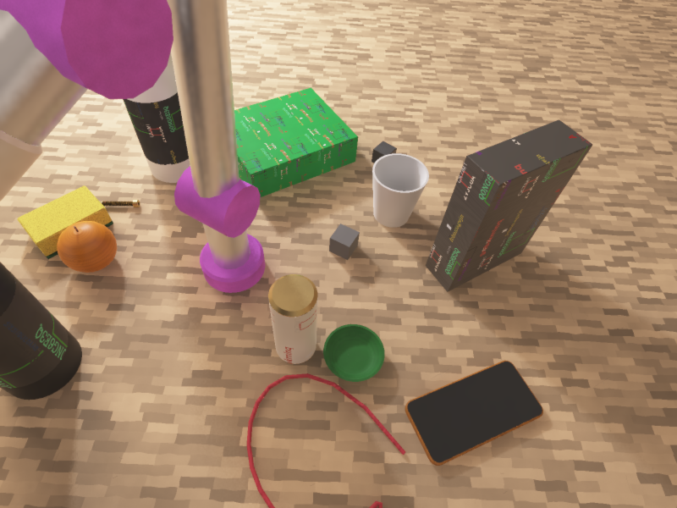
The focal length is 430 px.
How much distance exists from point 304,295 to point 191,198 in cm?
17.4

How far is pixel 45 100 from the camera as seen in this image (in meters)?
0.225

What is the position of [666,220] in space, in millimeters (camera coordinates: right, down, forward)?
(567, -58, 746)

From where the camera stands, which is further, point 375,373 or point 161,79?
point 161,79

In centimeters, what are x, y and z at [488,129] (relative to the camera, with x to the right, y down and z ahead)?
(30.4, -25.3, 87.3)

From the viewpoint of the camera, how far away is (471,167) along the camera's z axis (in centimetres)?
48.6

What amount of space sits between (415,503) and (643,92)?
40.47 inches

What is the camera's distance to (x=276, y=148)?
2.345ft

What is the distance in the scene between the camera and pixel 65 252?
0.571 m

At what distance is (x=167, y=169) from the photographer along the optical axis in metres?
0.711

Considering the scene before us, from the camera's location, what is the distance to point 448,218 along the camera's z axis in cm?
56.1

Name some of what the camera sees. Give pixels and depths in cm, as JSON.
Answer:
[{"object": "block", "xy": [344, 241], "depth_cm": 63.6}, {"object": "box", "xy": [290, 140], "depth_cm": 72.8}, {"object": "phone", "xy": [472, 411], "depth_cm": 52.2}, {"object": "can", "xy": [294, 317], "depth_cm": 45.1}]

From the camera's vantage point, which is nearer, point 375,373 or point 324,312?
point 375,373

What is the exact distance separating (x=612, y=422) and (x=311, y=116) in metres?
0.642

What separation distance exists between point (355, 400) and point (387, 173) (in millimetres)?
352

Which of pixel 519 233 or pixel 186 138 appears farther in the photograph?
pixel 519 233

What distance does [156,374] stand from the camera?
0.536m

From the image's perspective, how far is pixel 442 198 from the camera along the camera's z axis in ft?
2.452
